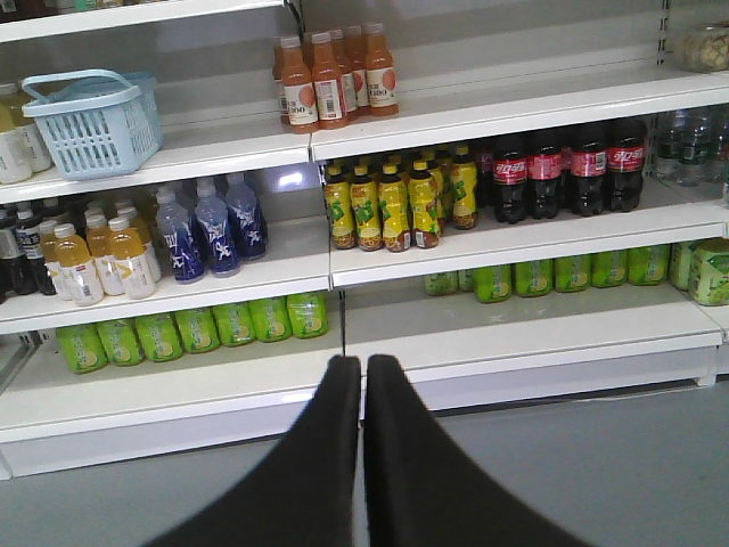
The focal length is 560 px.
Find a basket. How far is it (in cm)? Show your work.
Location: (97, 133)
Edge pixels: (39, 130), (159, 116)
Apparent size = √((159 - 39)² + (130 - 116)²) = 121 px
Real size ≈ 25.3 cm
Distance from the camera = focal length × real size / apparent size = 560 × 25.3 / 121 = 117.1 cm
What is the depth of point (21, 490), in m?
1.36
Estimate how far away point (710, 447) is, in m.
1.22
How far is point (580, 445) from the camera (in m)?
1.26
